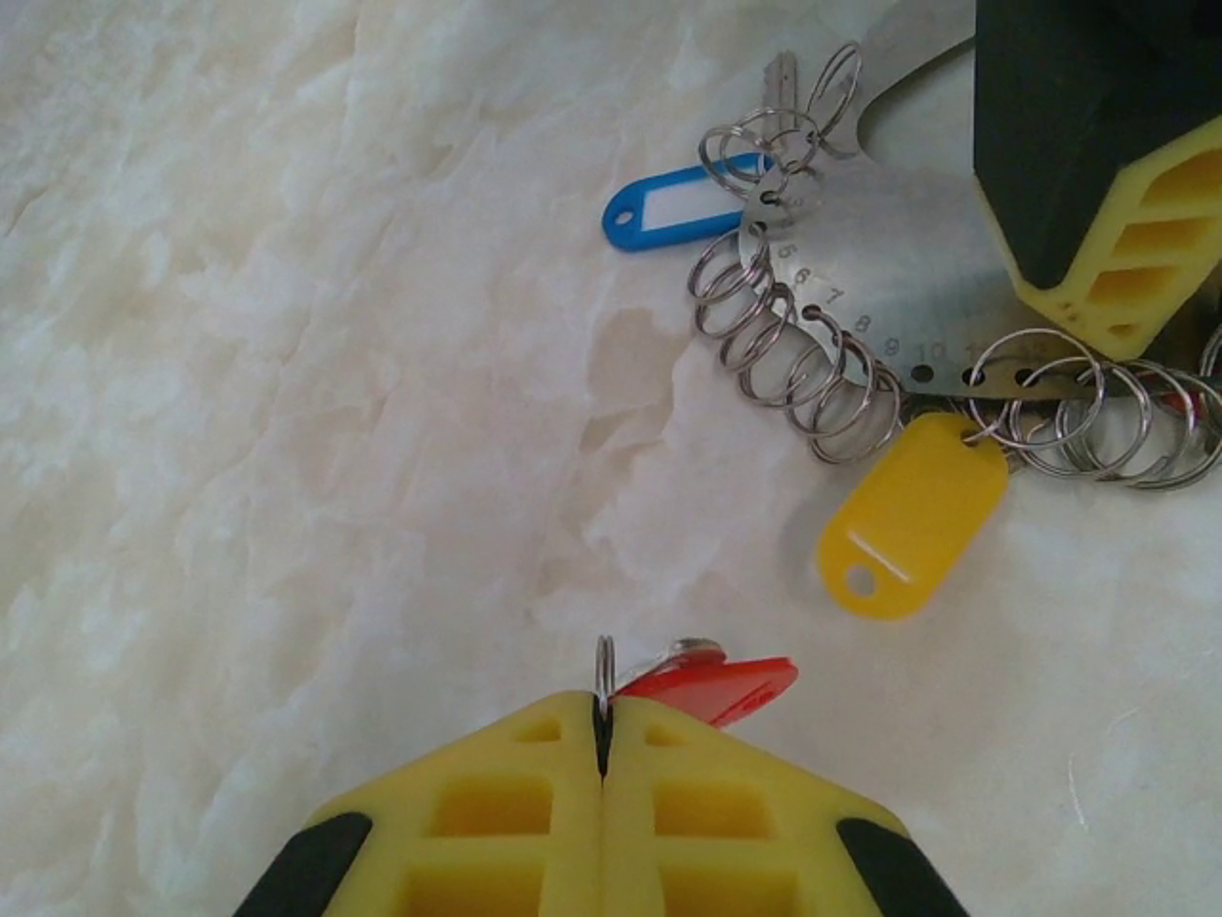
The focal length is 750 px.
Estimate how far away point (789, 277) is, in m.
0.179
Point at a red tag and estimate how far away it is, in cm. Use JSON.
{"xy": [716, 686], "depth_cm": 12.3}
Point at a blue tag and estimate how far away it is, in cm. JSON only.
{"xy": [673, 207], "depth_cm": 19.6}
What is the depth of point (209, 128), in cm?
29.3
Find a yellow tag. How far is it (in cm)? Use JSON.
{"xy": [915, 512], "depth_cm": 14.2}
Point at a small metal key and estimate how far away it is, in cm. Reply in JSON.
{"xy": [779, 86], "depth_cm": 19.8}
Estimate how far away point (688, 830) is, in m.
0.074
